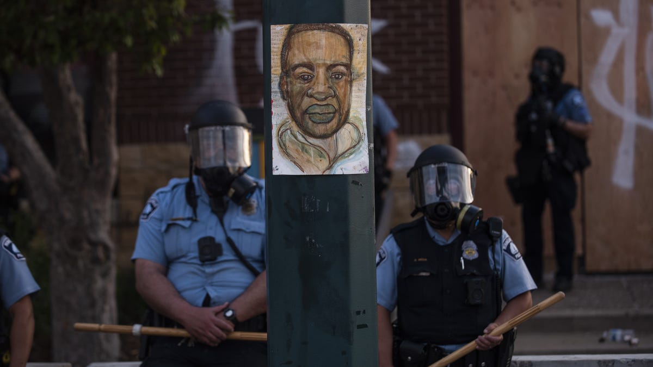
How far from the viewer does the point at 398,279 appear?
24.7ft

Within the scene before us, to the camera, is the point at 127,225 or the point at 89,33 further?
the point at 127,225

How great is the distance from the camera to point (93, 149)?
11.9 meters

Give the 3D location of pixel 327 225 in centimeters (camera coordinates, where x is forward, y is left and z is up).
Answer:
(478, 0, -12)

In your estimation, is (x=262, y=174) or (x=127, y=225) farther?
(x=127, y=225)

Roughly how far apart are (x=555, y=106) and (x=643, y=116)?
1.75m

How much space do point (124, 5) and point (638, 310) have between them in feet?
14.8

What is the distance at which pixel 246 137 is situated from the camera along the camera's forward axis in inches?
324

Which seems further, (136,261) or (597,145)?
(597,145)

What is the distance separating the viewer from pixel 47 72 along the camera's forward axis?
37.5ft

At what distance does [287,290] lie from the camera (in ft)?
15.8

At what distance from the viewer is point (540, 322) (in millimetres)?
12273

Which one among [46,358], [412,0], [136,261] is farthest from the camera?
[412,0]

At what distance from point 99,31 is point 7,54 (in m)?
0.73

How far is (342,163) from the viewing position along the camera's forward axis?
15.7ft

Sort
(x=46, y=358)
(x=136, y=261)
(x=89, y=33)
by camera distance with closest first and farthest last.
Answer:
1. (x=136, y=261)
2. (x=89, y=33)
3. (x=46, y=358)

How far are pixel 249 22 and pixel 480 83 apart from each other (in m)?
2.23

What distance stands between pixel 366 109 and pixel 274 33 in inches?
13.4

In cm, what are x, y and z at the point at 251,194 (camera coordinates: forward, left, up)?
(802, 35, -5)

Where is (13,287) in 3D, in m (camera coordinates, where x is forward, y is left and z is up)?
(6.90, 1.27, -0.43)

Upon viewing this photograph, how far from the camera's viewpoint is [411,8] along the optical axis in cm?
1545

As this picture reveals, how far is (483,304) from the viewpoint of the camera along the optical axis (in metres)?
7.29

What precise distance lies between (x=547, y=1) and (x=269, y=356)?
10511 millimetres
